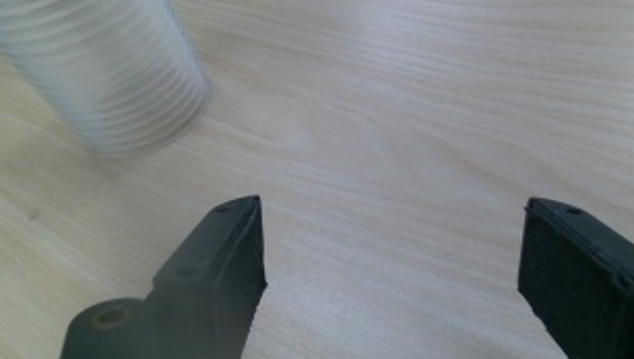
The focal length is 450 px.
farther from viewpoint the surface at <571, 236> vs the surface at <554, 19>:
The surface at <554, 19>.
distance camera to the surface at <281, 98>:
22.4 cm.
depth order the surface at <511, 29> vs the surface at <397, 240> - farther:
The surface at <511, 29>.
